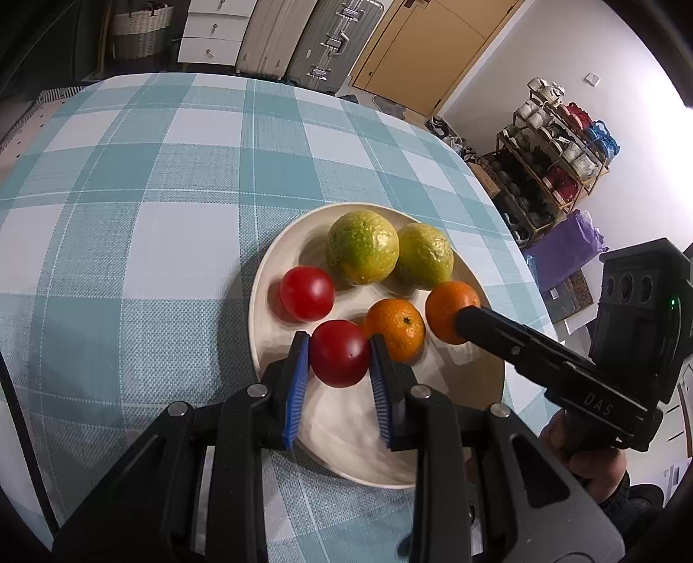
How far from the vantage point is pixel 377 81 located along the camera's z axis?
174.8cm

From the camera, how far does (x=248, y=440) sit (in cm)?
5.6

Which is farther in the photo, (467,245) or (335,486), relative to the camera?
(467,245)

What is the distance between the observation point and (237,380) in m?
0.126

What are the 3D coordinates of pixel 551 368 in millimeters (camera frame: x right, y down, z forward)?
(103, 47, 92)

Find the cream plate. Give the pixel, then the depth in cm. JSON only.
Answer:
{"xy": [260, 277], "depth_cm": 13.2}

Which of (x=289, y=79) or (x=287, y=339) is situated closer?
(x=287, y=339)

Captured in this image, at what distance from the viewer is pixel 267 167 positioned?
217mm

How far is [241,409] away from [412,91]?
8.173 ft

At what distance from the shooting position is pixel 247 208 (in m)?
0.186

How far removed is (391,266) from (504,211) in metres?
1.656

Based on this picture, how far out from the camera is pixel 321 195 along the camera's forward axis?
22.6 cm

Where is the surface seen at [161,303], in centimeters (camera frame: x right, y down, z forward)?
(-10.1, 1.8, 12.6)

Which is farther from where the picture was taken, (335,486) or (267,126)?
(267,126)

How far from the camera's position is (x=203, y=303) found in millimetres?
139

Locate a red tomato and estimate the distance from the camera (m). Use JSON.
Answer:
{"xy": [338, 353], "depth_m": 0.110}

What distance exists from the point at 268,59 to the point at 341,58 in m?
0.403

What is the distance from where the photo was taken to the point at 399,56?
5.071 feet

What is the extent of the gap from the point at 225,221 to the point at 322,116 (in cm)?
22.7
